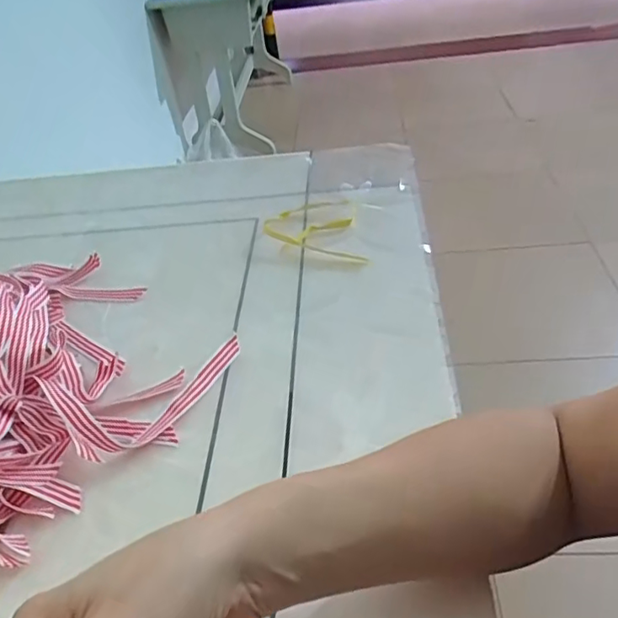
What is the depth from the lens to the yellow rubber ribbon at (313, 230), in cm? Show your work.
Edge pixels: (262, 229), (368, 259)
Actual span across the line of sight ≈ 10.8 cm
Apparent span = √((368 − 262)² + (259 − 229)²) = 110 px
Focal length ≈ 580 px
Distance from the camera = focal length × actual span ÷ apparent span = 580 × 10.8 ÷ 110 = 56.9 cm
